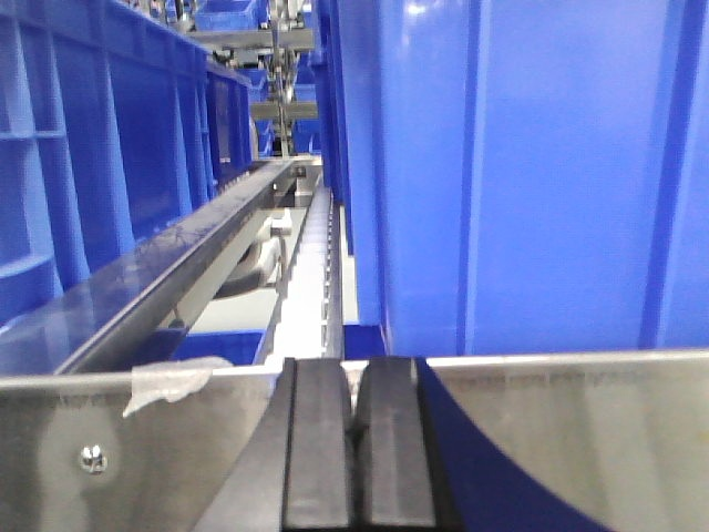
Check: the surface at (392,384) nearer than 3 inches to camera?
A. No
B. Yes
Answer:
A.
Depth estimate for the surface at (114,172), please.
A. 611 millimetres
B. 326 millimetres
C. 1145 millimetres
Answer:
B.
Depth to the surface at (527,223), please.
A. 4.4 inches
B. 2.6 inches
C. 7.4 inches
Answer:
C.
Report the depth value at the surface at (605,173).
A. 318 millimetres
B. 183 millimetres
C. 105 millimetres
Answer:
B.
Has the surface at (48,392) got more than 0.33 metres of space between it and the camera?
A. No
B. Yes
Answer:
A.
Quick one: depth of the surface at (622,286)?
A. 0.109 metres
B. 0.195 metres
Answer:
B.
